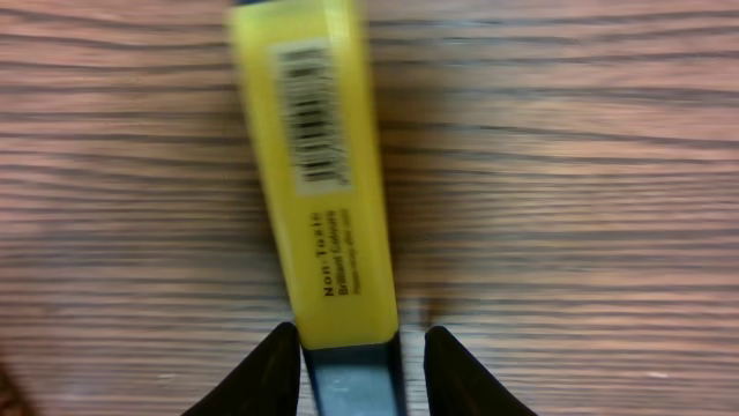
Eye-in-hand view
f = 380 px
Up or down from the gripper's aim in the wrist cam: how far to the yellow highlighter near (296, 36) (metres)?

That's 0.071 m up, gripper frame.

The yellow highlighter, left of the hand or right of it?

For the yellow highlighter, it's left.

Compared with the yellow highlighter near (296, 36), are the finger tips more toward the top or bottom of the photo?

The finger tips are closer to the bottom edge than the yellow highlighter near (296, 36).

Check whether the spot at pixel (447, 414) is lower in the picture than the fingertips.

Yes.

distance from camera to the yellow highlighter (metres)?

0.067 m or so.

